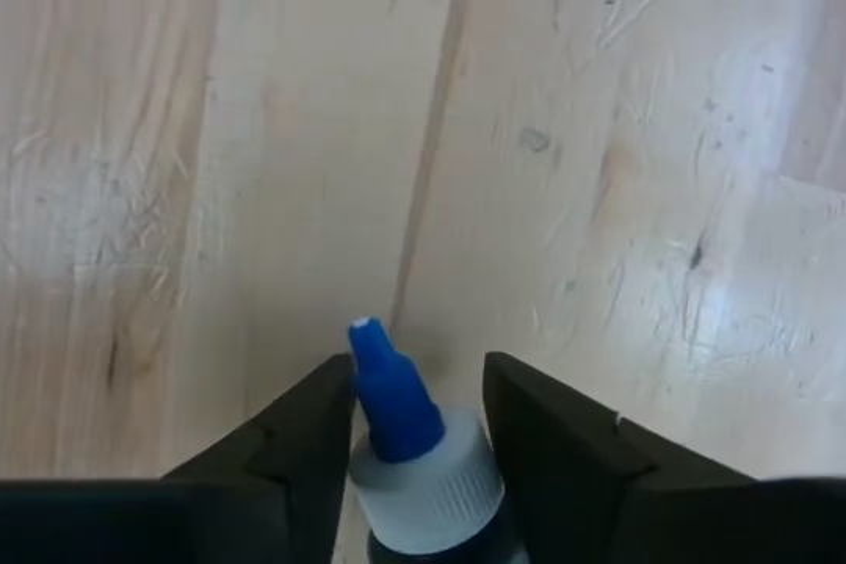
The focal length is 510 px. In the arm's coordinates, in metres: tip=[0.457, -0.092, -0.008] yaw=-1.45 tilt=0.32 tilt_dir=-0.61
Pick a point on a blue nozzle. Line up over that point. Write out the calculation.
Blue nozzle: pixel (387, 394)
Spot straight below the gripper: (422, 375)
Error right in the picture ≈ -0.012 m
Error up in the picture ≈ 0.002 m
Picture right, in the arm's axes = (cos(yaw), sin(yaw)) = (cos(-1.45), sin(-1.45)) = (0.121, -0.993)
Picture up, in the arm's axes = (-sin(yaw), cos(yaw)) = (0.993, 0.121)
Move = error right × picture right + error up × picture up = -0.012 × (0.121, -0.993) + 0.002 × (0.993, 0.121) = (0.001, 0.012) m
New position = tip + move = (0.457, -0.092) + (0.001, 0.012) = (0.458, -0.080) m
Length of the move = √(0.001² + 0.012²) = 0.012 m
Lined up before moving (within 0.02 m)? 0.012 < 0.02, so yes
